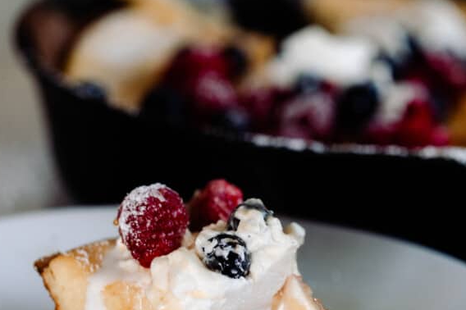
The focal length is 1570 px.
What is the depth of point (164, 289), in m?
0.412
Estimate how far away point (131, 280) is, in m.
0.420
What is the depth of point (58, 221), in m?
0.469
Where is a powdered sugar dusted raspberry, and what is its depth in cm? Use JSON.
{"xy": [152, 221], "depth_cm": 41.2}
